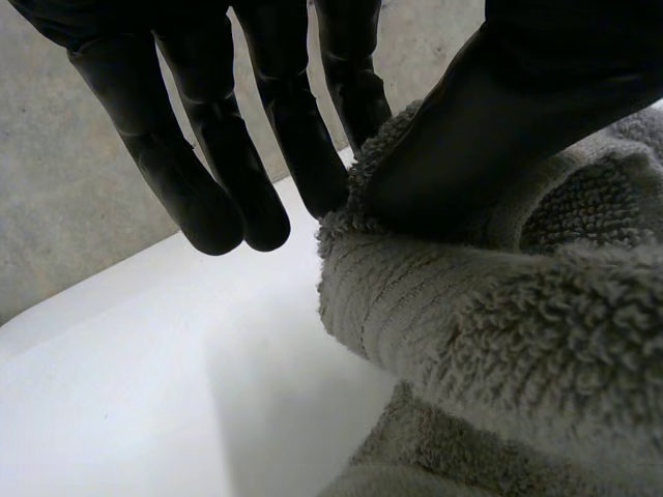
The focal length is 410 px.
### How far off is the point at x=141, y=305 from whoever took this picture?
approx. 40.3 centimeters

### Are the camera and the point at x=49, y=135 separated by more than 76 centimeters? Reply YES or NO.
NO

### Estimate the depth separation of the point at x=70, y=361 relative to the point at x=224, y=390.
approx. 11.4 centimeters

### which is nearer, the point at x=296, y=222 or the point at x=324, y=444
the point at x=324, y=444

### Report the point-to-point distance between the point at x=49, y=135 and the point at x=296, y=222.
approx. 34.0 centimeters

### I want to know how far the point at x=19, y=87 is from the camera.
approx. 47.7 centimeters

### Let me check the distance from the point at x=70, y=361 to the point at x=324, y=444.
approx. 28.5 centimeters

